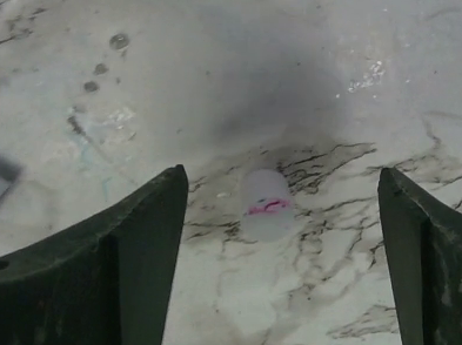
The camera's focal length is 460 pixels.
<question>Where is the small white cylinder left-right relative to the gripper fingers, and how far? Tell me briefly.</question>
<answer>Close to 0.6 centimetres left.</answer>
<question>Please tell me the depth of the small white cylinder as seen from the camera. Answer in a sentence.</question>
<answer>The camera is 16.7 centimetres from the small white cylinder.</answer>
